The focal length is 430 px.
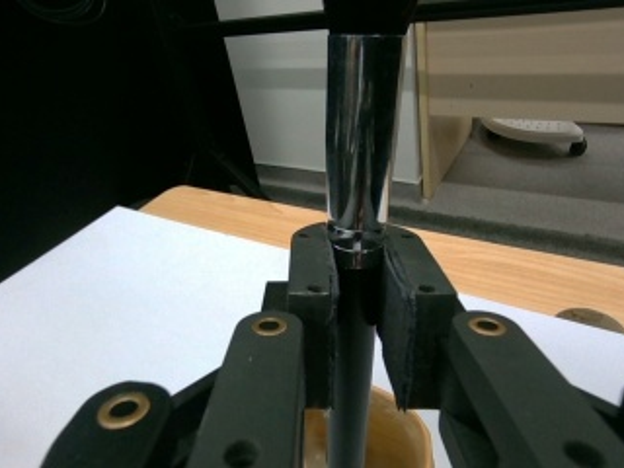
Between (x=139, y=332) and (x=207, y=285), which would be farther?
(x=207, y=285)

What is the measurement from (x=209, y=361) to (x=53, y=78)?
106.2 centimetres

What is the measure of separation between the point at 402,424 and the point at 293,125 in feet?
4.913

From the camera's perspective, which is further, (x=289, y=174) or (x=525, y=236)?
(x=289, y=174)

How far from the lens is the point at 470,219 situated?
142.6 cm

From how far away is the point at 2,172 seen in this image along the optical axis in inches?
39.96

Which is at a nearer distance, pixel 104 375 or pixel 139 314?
pixel 104 375

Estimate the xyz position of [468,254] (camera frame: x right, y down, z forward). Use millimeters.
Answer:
(149, 19, 400)

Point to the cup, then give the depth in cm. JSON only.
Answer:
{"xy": [390, 431], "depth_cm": 20.0}

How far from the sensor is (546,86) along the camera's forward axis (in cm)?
117.7

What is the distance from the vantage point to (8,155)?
1.018 metres

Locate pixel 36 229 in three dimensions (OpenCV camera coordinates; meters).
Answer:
(-0.720, -0.013, 1.103)

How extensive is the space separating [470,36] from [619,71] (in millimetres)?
386

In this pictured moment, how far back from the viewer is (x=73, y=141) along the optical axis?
3.759ft

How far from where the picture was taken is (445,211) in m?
1.484

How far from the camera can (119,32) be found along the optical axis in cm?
119.8

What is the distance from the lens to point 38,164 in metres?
1.081

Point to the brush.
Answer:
[361, 147]

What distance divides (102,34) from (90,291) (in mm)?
1011
